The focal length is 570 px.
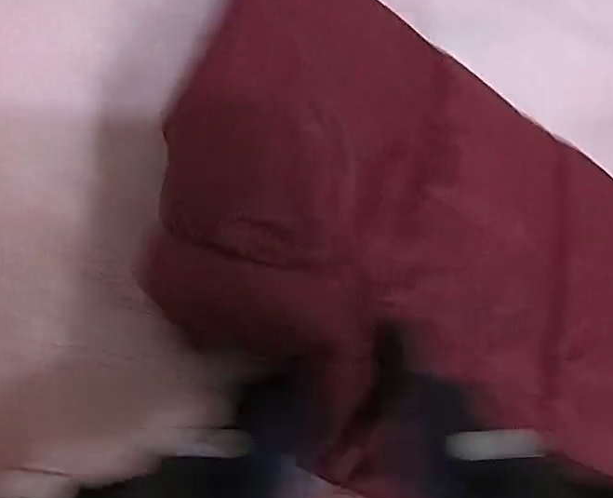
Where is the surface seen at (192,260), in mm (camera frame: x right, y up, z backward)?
(-23, -2, -115)

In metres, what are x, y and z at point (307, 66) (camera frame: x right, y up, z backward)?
(0.000, 0.043, -0.133)

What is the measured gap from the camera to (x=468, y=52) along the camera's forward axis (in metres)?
0.178

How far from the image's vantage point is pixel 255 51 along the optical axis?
0.130 m

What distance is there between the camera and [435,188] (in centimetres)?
14.5

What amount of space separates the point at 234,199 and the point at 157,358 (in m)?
0.037

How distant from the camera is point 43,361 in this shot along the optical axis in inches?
4.04

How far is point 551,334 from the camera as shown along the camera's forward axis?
152 mm

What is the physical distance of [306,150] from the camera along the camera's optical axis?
0.124 meters

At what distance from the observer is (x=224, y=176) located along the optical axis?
12.1 cm

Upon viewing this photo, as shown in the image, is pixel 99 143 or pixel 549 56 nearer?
pixel 99 143

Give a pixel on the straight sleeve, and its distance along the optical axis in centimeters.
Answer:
(449,212), 14.5 centimeters

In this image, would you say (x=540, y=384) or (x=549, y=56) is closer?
(x=540, y=384)

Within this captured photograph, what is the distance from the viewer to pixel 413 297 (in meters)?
0.138

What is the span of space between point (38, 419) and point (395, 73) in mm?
122

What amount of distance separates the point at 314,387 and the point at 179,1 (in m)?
0.102

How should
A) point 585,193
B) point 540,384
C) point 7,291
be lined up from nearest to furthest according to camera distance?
point 7,291 → point 540,384 → point 585,193

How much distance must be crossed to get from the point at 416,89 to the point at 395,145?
0.067ft
